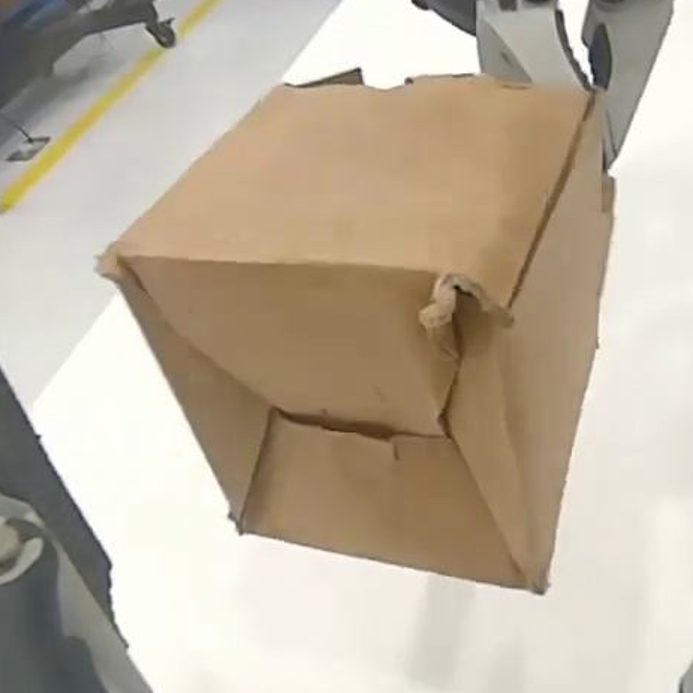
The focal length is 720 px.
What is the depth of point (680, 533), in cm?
30.1
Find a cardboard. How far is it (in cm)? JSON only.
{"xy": [362, 295], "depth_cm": 11.6}
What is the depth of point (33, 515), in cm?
8.6
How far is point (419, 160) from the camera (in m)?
0.13
